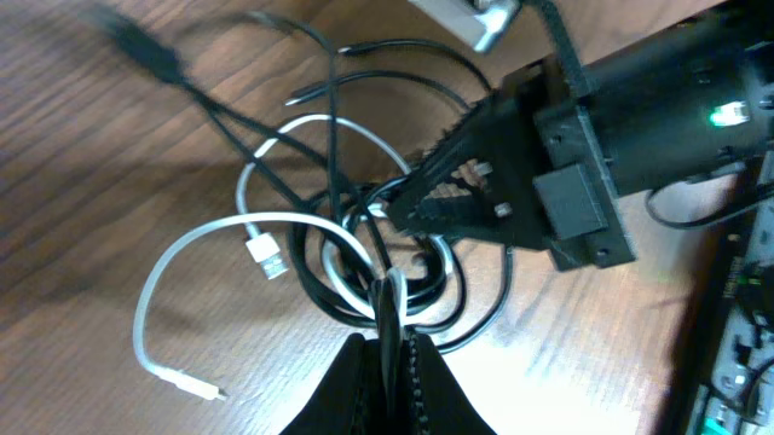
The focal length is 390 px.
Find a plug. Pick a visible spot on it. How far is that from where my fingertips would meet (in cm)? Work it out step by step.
Where the fingertips would meet: at (386, 357), depth ≈ 9.5 cm
Plug: at (261, 245), depth ≈ 23.6 cm
Ahead = object depth - fingertip depth = 23.6 - 9.5 = 14.1 cm
Right of the fingertips ≈ -7.6 cm
Down from the fingertips ≈ -1.7 cm
Distance = sqrt(ahead^2 + right^2 + down^2) = sqrt(14.1^2 + (-7.6)^2 + (-1.7)^2) = 16.1 cm
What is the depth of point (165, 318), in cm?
21.5
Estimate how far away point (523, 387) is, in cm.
28.0
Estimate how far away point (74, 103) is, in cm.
22.1
